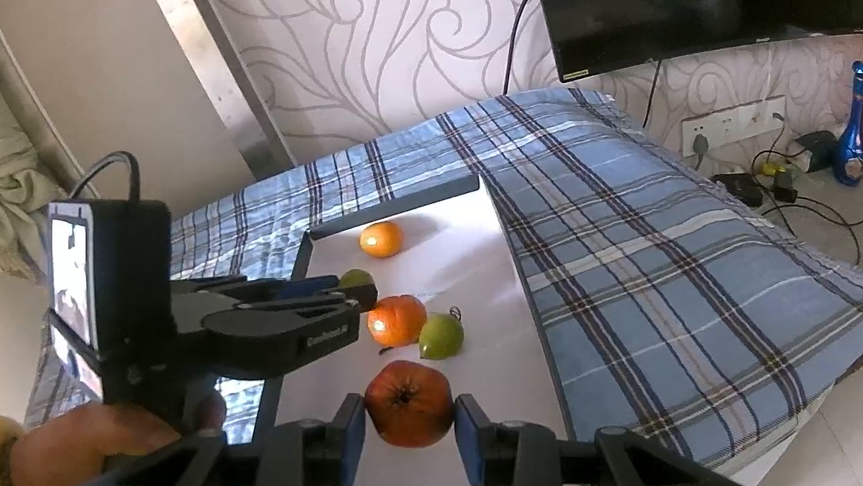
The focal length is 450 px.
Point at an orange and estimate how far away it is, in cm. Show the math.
Location: (380, 239)
Opposite edges: (359, 239), (402, 239)
Apparent span = 402 - 359 = 43 px
Real span ≈ 3.9 cm
Distance from the camera = focal length × real span / apparent span = 450 × 3.9 / 43 = 40.8 cm
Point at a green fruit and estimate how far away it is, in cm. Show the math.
Location: (441, 335)
Opposite edges: (419, 340), (464, 329)
Apparent span = √((464 - 419)² + (340 - 329)²) = 46 px
Real span ≈ 2.9 cm
Distance from the camera = focal length × real span / apparent span = 450 × 2.9 / 46 = 28.4 cm
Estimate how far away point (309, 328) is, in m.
0.198
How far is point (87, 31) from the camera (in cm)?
47.4
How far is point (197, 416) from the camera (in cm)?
19.9
